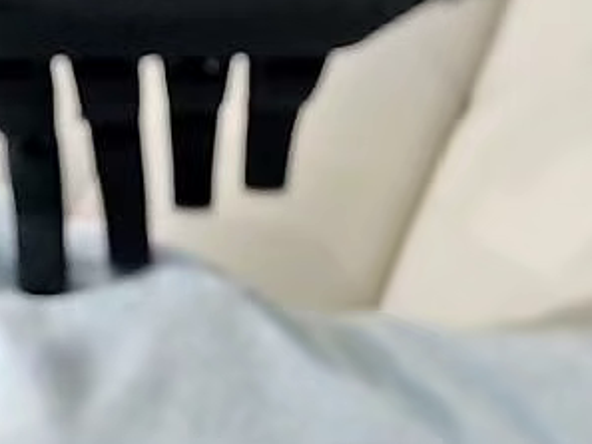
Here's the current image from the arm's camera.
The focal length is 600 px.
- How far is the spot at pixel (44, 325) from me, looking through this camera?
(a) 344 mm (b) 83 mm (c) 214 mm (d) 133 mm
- (d)
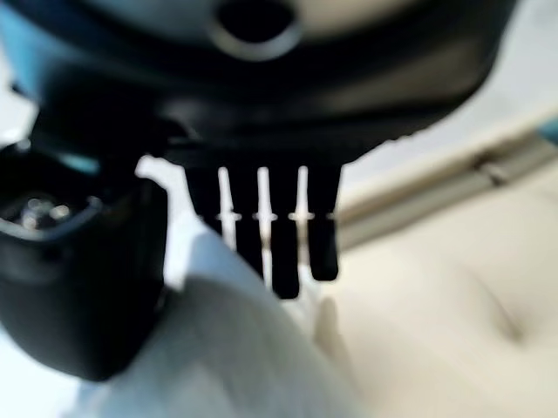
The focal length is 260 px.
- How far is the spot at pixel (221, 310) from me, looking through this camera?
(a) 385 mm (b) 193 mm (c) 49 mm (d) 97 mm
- (d)
